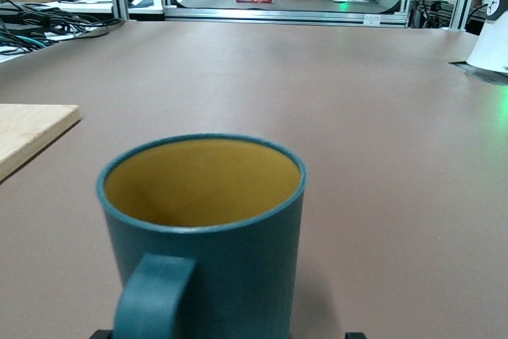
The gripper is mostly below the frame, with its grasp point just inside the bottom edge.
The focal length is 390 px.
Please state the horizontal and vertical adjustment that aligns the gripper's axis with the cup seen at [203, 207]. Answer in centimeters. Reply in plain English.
The alignment correction needed for the cup seen at [203, 207] in the gripper's frame is 1.5 cm left and 5.2 cm up.

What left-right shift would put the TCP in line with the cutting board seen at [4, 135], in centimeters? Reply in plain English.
Compared with the fingertips, the cutting board seen at [4, 135] sits off to the side by 24.6 cm left.

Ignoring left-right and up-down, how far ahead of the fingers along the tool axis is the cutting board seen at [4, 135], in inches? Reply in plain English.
Along the gripper's pointing direction, the cutting board seen at [4, 135] lies ahead of the fingertips by 9.2 in.

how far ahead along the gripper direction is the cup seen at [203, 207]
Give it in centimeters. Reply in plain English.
To be level with the cup seen at [203, 207], the gripper must still advance 2.8 cm.

